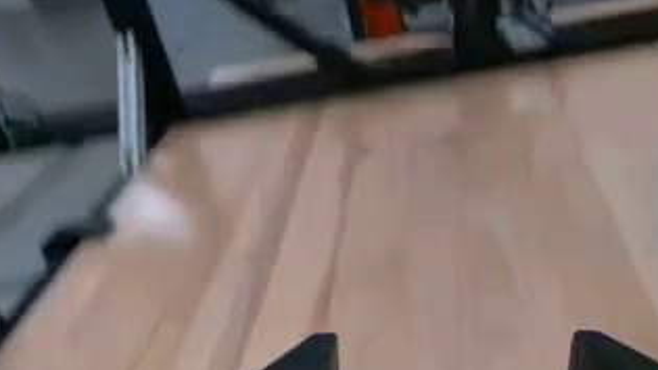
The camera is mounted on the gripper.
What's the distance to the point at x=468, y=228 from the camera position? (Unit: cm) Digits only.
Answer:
46.4
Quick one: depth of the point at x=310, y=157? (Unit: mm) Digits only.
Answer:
640
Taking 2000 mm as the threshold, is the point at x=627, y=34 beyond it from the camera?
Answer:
No.
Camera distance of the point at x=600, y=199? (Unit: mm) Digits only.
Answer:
455
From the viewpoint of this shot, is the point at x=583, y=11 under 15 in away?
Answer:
No.
